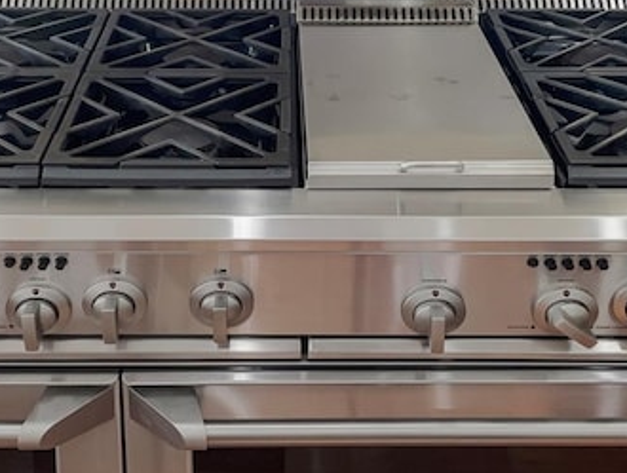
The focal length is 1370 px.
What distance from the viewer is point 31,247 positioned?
144cm

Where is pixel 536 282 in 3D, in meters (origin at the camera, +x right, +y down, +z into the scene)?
(0.24, 0.05, 1.47)

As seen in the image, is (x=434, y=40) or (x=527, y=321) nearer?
(x=527, y=321)

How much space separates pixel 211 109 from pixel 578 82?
47cm

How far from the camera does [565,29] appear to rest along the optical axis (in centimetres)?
196

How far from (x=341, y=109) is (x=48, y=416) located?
50 centimetres

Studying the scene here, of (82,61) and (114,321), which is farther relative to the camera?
(82,61)

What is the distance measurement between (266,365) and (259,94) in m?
0.37

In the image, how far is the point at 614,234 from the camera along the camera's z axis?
1.45 meters

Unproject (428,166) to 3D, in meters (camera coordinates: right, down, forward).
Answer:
(0.12, -0.08, 1.50)

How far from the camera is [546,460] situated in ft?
5.17

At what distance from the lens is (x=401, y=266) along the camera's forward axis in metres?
1.46

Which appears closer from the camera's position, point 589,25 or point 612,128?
point 612,128

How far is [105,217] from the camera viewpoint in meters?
1.44

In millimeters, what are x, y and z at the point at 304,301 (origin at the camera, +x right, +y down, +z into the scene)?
(-9, 70, 1477)

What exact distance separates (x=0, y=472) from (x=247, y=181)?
1.47 ft

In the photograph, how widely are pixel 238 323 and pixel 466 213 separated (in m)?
0.27

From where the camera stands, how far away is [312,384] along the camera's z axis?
4.97 feet

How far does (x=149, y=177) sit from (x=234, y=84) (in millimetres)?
279

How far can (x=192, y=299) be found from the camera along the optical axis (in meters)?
1.47

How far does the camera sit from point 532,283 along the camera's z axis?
4.82 ft
